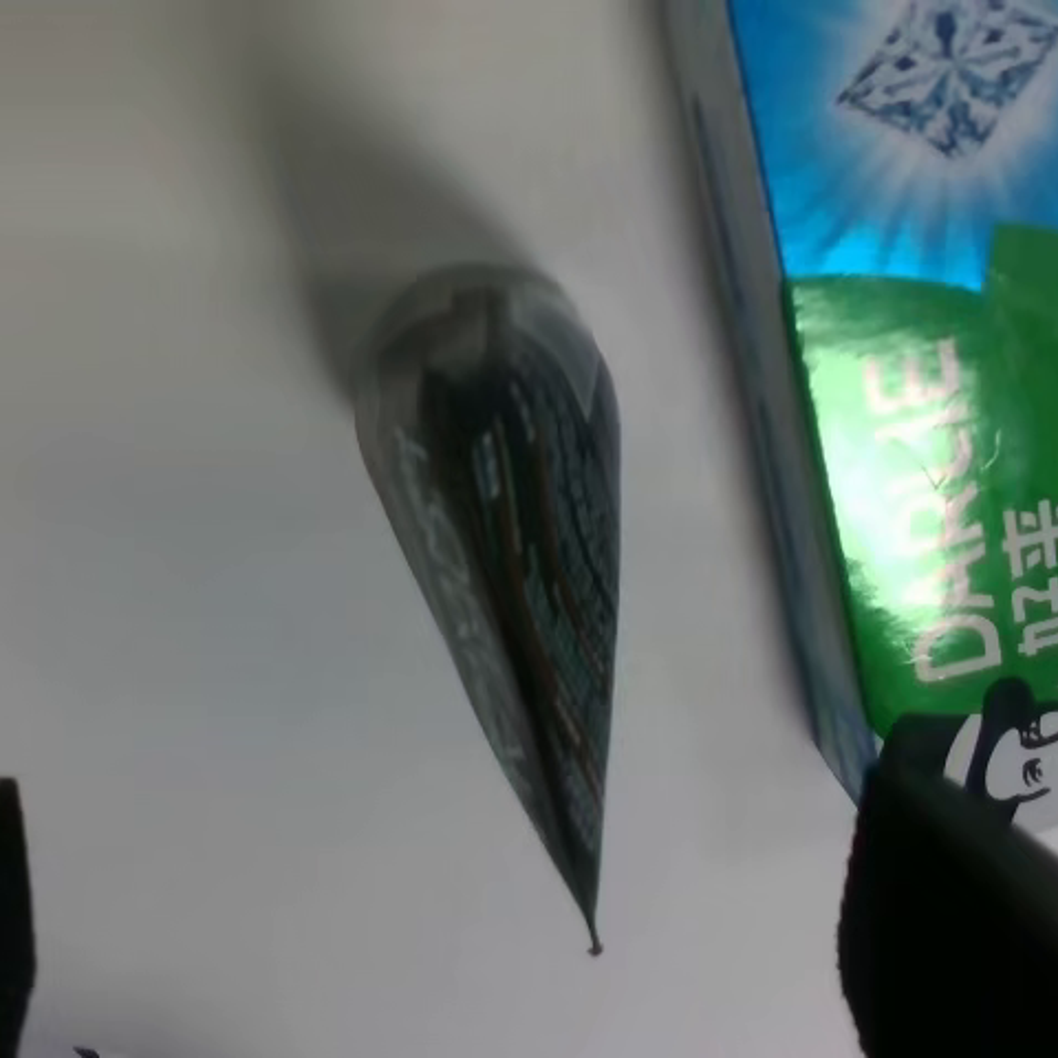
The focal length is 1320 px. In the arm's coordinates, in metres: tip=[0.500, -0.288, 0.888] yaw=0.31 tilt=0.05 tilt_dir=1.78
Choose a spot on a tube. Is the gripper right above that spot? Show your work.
Tube: pixel (516, 554)
Where the gripper would land: (445, 647)
Offset right in the image ≈ 0.008 m
Offset up in the image ≈ 0.013 m
Image right, in the arm's axes = (cos(yaw), sin(yaw)) = (cos(0.31), sin(0.31)) = (0.952, 0.305)
Image up, in the arm's axes = (-sin(yaw), cos(yaw)) = (-0.305, 0.952)
Move = offset right * image right + offset up * image up = 0.008 * (0.952, 0.305) + 0.013 * (-0.305, 0.952) = (0.004, 0.015) m
Goal = tip + move = (0.500, -0.288) + (0.004, 0.015) = (0.504, -0.273) m
Distance to move = sqrt(0.004^2 + 0.015^2) = 0.016 m
Lined up (within 0.02 m)? 0.016 < 0.02, so yes
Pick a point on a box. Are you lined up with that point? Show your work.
Box: pixel (902, 331)
Where the gripper would land: (445, 647)
Offset right in the image ≈ 0.078 m
Offset up in the image ≈ 0.027 m
Image right, in the arm's axes = (cos(yaw), sin(yaw)) = (cos(0.31), sin(0.31)) = (0.952, 0.305)
Image up, in the arm's axes = (-sin(yaw), cos(yaw)) = (-0.305, 0.952)
Move = offset right * image right + offset up * image up = 0.078 * (0.952, 0.305) + 0.027 * (-0.305, 0.952) = (0.066, 0.049) m
Goal = tip + move = (0.500, -0.288) + (0.066, 0.049) = (0.566, -0.239) m
Distance to move = sqrt(0.066^2 + 0.049^2) = 0.082 m
Lined up (within 0.02 m)? 0.082 >= 0.02, so no
